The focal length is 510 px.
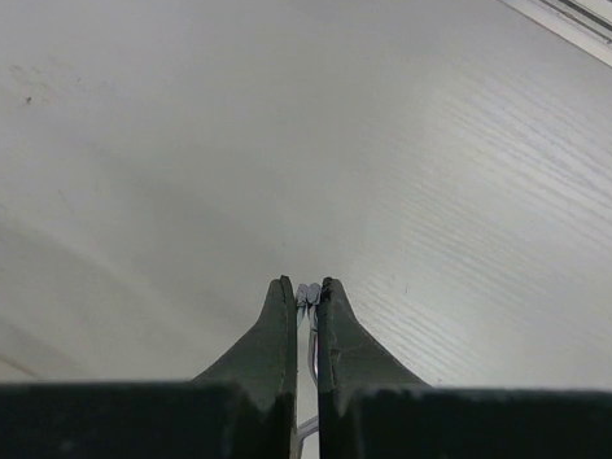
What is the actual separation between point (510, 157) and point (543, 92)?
0.120 ft

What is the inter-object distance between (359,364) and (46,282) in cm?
33.0

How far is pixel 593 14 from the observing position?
25.3cm

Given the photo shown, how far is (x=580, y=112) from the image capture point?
25.8cm

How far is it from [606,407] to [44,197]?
1.181ft

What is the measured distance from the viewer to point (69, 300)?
354 millimetres

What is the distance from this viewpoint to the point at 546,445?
0.105ft

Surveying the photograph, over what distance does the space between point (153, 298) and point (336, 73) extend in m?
0.188

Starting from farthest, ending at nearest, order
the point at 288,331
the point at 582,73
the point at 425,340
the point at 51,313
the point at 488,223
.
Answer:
the point at 51,313, the point at 425,340, the point at 488,223, the point at 582,73, the point at 288,331

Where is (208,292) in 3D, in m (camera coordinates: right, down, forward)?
(-0.063, 0.041, 0.331)

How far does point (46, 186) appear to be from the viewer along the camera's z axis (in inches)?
13.11

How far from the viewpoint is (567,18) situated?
0.253m

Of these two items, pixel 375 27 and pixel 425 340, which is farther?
pixel 425 340

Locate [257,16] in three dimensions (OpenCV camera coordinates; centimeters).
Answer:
(-2.6, -11.7, 27.7)

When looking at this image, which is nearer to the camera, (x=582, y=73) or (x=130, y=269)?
(x=582, y=73)

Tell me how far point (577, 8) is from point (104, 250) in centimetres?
31.2

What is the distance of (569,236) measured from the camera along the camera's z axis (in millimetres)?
276

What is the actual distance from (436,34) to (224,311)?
0.209m

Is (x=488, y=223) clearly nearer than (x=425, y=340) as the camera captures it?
Yes

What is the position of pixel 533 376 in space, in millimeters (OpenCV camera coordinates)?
(139, 90, 303)

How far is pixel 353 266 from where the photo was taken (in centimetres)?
30.6

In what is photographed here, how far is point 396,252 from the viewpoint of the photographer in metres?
0.298

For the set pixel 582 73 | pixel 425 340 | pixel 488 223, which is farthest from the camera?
pixel 425 340
